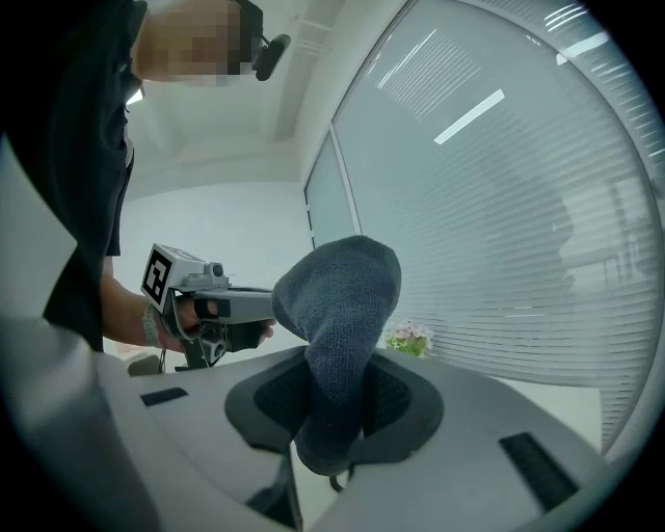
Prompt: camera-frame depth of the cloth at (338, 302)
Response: approximately 0.083 meters

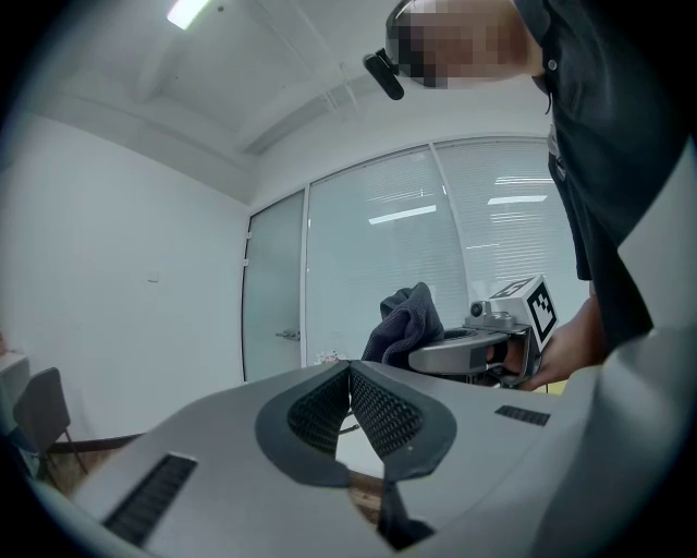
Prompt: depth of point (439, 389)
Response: approximately 0.059 meters

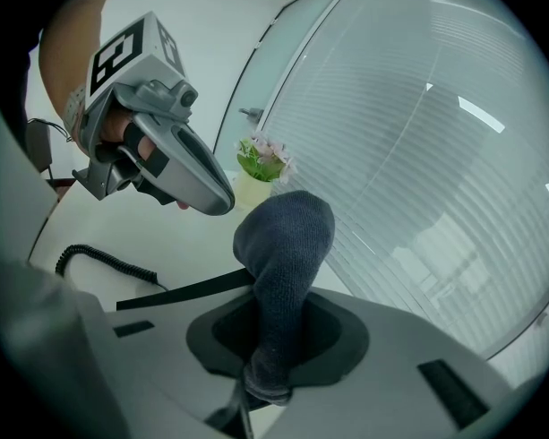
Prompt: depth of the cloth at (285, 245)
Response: approximately 0.083 meters

